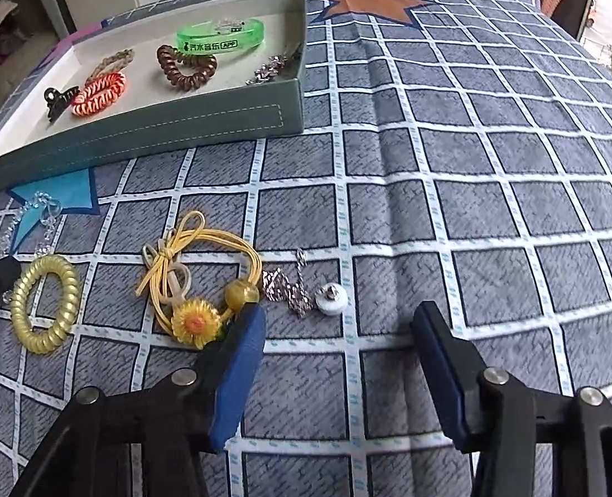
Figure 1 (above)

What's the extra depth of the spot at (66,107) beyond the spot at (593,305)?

about 0.134 m

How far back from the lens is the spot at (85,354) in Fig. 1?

about 0.132 m

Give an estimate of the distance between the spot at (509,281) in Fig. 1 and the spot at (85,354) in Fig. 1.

about 0.193 m

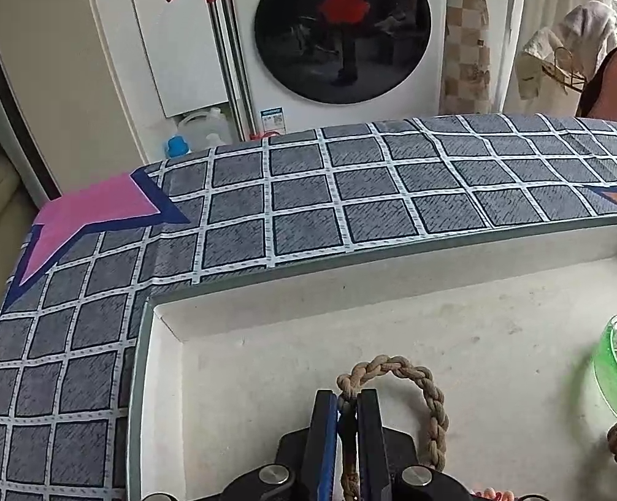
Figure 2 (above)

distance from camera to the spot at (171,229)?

about 0.242 m

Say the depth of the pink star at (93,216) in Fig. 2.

about 0.272 m

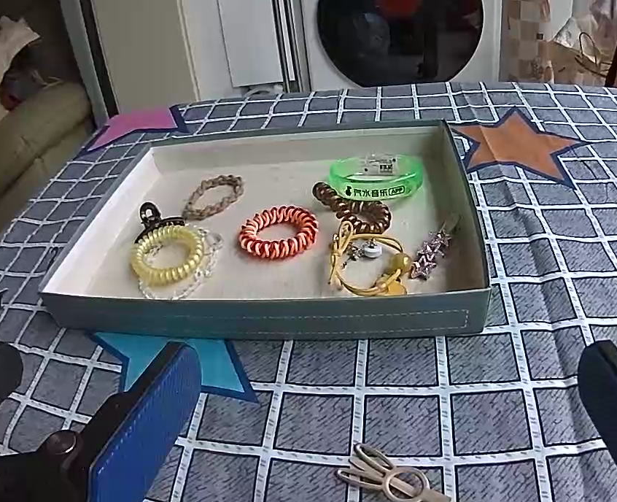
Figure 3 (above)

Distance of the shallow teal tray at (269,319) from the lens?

about 0.246 m

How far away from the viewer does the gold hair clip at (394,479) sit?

about 0.181 m

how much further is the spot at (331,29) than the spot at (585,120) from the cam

about 0.812 m

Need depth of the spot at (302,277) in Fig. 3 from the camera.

about 0.293 m

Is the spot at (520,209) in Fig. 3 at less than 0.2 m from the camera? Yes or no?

no

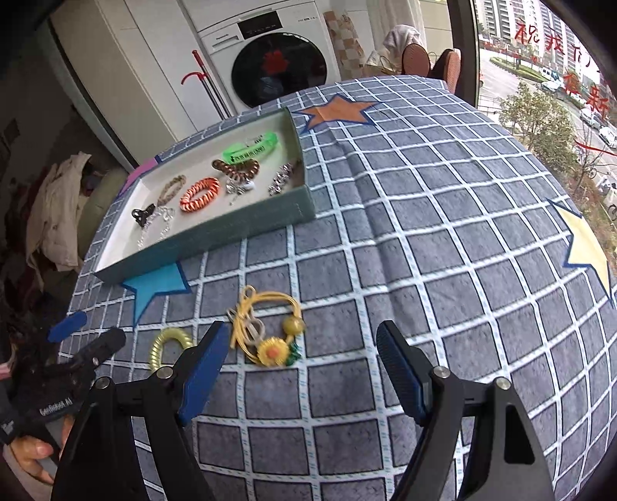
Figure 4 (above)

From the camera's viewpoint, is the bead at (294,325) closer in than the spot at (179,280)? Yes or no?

yes

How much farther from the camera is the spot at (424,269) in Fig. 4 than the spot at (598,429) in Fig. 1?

0.102 m

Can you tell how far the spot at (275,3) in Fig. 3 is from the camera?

about 1.018 m

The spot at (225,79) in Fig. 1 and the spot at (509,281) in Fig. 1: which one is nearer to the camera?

the spot at (509,281) in Fig. 1

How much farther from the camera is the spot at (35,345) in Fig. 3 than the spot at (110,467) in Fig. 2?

0.149 m

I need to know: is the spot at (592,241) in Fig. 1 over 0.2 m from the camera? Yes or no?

no

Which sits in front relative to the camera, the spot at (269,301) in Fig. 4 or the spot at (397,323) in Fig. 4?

the spot at (397,323) in Fig. 4

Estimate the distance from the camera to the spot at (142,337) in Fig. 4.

about 0.186 m

